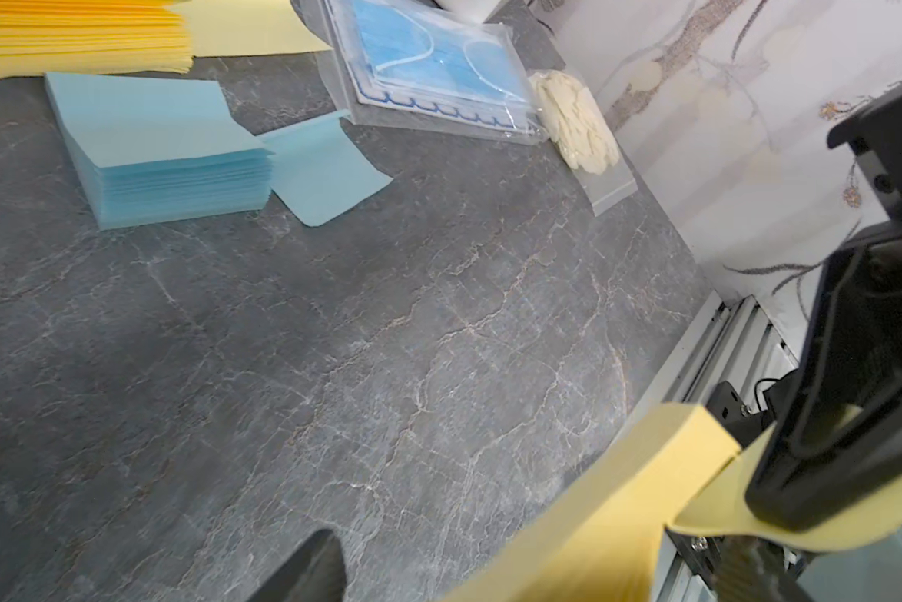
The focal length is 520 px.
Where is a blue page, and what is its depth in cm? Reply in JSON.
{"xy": [325, 177], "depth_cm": 33.4}
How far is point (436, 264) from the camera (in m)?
0.364
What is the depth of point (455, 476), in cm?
29.6
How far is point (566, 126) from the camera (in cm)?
55.6
